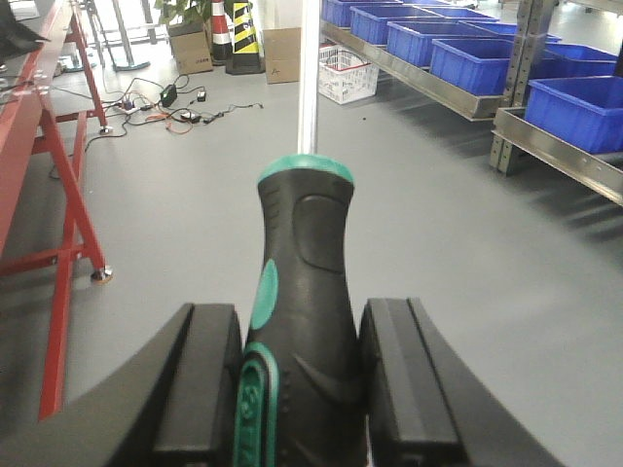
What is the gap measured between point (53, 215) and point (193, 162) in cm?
69.6

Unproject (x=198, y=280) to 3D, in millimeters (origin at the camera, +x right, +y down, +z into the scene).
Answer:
(-370, 248, 1735)

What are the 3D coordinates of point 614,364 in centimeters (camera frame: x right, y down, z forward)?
(89.0, 43.2, 137.1)

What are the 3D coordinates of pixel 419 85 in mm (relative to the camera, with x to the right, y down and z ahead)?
(599, -643, 2439)

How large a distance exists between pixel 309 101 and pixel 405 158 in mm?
2244

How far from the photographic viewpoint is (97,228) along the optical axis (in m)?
2.046

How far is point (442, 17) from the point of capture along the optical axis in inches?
113.52

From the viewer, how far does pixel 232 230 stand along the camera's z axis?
6.520 ft

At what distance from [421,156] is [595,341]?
4.057 ft

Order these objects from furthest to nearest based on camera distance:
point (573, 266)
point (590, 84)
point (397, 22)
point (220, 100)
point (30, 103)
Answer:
point (220, 100)
point (397, 22)
point (590, 84)
point (573, 266)
point (30, 103)

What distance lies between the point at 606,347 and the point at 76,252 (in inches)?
68.04

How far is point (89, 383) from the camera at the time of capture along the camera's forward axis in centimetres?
139.1

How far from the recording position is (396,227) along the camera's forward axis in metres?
1.952

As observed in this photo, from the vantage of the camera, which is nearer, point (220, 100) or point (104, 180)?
point (104, 180)

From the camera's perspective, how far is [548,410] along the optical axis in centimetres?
126.3

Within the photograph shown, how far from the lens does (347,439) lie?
0.092m

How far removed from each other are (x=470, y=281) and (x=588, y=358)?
0.410 m

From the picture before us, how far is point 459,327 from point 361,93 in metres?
1.954

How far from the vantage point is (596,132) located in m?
1.612

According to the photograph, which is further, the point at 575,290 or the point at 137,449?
the point at 575,290

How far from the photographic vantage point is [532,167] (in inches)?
90.00

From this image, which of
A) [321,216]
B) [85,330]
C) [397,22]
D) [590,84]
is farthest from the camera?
[397,22]

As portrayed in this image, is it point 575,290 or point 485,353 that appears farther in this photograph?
point 575,290
